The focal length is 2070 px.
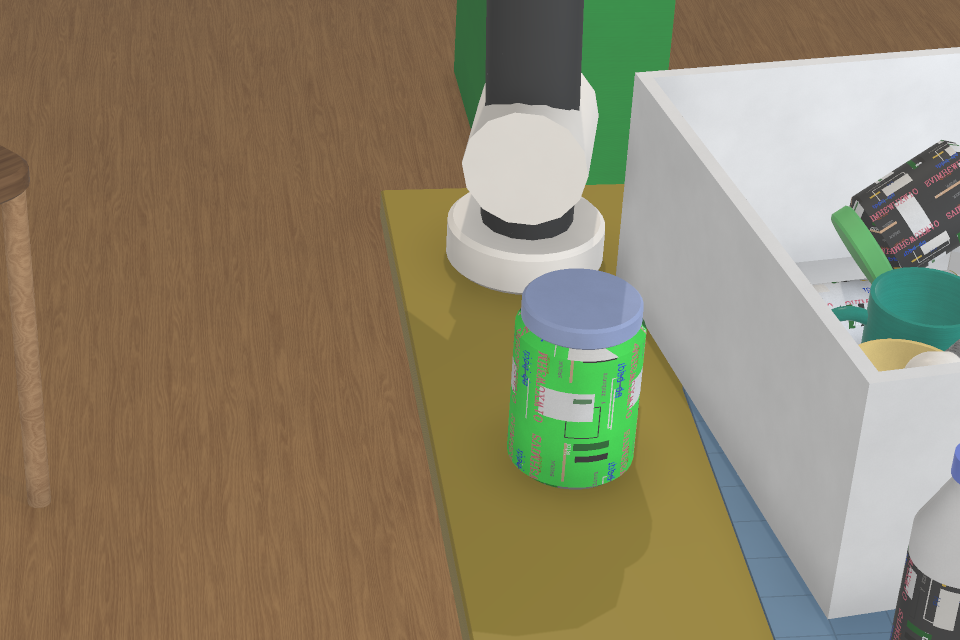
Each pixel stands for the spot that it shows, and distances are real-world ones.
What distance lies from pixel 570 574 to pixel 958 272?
1.415 ft

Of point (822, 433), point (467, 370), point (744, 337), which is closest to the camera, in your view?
point (822, 433)

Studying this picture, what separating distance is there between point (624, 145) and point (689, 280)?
150.8cm

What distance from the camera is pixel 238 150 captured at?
330.9 centimetres

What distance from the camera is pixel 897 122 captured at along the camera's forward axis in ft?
5.05

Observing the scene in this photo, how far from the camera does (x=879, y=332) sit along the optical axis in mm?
1346

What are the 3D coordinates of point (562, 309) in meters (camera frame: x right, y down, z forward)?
(0.051, -0.007, 1.290)

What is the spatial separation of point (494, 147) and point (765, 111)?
200mm

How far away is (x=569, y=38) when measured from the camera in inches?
57.48

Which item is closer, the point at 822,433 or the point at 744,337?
the point at 822,433

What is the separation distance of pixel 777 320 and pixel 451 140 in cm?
214.1

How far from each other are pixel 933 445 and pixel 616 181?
1765mm

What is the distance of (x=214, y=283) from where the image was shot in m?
2.96

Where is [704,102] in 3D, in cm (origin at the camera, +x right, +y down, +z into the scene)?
(16.1, -15.6, 148.5)

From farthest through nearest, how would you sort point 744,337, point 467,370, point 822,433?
1. point 467,370
2. point 744,337
3. point 822,433

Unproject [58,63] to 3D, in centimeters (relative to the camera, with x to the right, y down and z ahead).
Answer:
(-72.2, -43.9, 354.5)

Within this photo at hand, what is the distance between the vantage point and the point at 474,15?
10.863 ft

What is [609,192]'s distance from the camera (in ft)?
5.50

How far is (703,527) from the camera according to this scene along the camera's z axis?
4.299 ft

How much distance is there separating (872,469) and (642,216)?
1.182ft

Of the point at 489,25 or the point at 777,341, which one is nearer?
the point at 777,341

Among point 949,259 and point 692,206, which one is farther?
point 949,259

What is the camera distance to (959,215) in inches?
55.32
